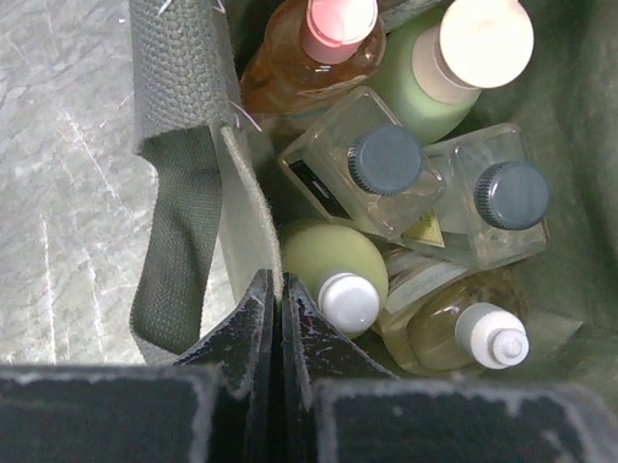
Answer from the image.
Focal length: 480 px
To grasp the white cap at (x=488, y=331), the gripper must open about 0.035 m.
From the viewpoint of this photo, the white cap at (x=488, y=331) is 0.235 m away.
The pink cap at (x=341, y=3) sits 0.204 m from the camera.
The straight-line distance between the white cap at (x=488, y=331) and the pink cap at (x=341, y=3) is 0.169 m.
